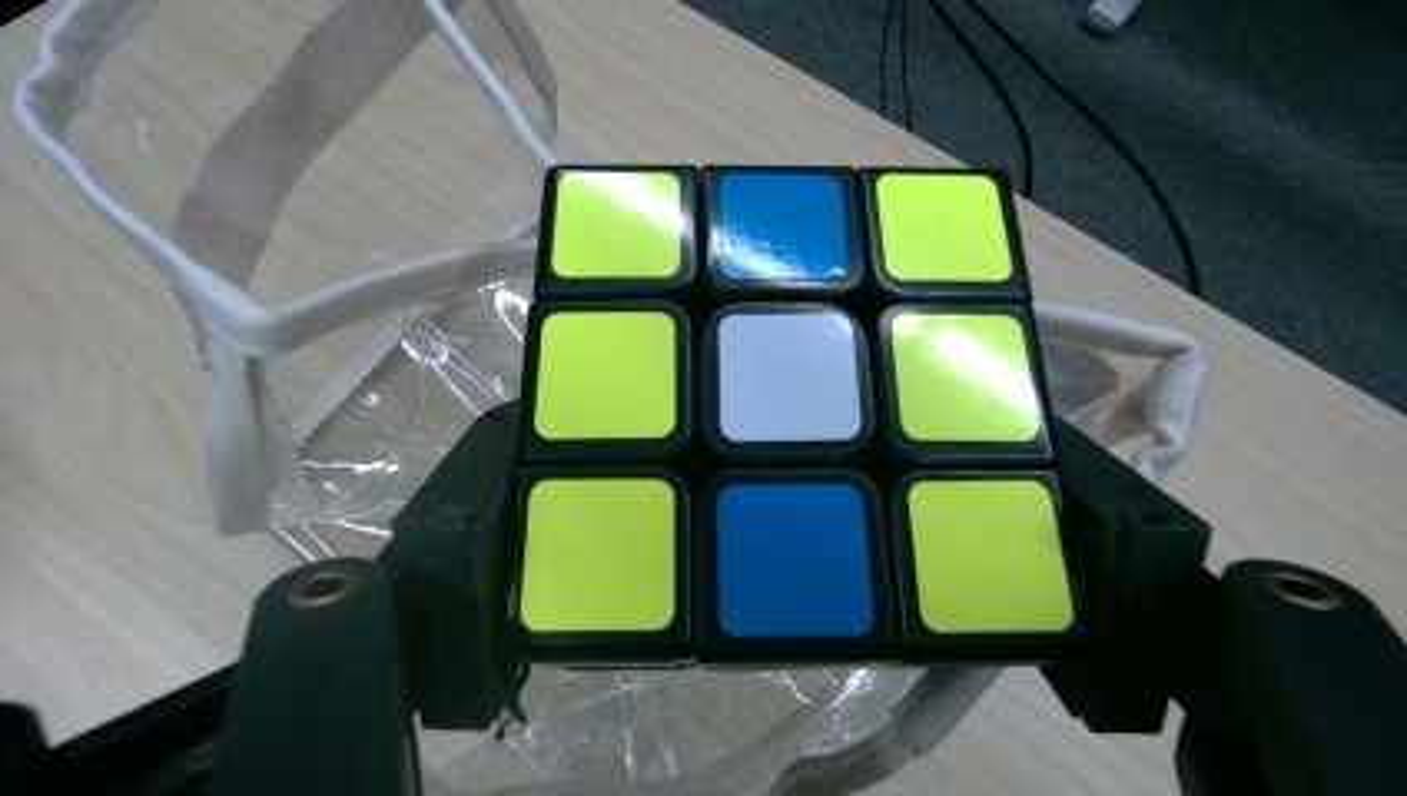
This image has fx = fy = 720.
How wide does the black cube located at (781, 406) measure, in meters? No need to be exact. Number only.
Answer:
0.06
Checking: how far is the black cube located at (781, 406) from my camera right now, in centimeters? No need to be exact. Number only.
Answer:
8
